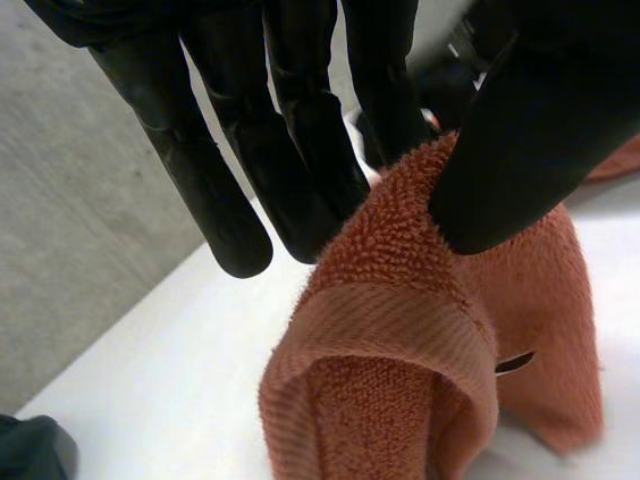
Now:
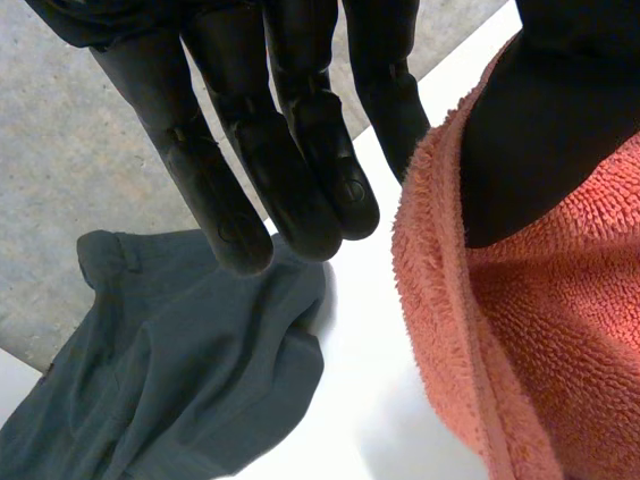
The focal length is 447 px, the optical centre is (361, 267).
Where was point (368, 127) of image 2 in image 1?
[153, 289]
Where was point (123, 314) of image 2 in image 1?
out of view
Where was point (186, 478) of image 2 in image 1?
out of view
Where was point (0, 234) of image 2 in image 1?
out of view
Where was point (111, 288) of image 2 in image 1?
out of view
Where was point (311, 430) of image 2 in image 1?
out of view
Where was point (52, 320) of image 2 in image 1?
out of view
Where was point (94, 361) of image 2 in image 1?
out of view
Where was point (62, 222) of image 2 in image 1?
out of view
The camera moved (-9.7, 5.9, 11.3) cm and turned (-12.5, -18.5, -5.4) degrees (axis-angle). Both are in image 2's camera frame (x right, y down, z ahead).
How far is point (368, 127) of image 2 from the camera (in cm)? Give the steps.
Match in image 1: (153, 289)
Lens distortion: small
Without the rotation = (153, 289) rotated by (12.5, 18.5, 5.4) degrees = (312, 181)
Shift in x = 312 - 368 = -56 px
Pixels from centre = 312 - 361 = -49 px
Depth = (focal length * move right - pixels from centre * move ahead) / shift = (447 * (-9.7) - (-49) * 11.3) / (-56) = (-4335.9 - (-553.7)) / (-56) = -3782.2 / (-56) = 67.5 cm
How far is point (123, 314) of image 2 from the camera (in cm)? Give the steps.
Match in image 1: out of view, so can't triangulate
Depth by eye: about 42.0 cm
